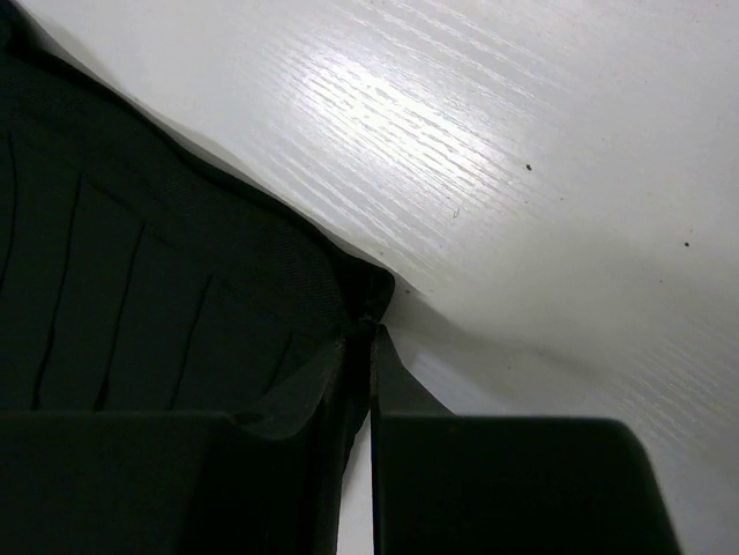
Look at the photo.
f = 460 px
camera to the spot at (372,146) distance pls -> Approximately 14.4 centimetres
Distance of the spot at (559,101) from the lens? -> Approximately 11.9 centimetres
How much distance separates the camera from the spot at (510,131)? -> Approximately 12.6 centimetres
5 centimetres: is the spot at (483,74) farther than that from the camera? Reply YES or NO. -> YES
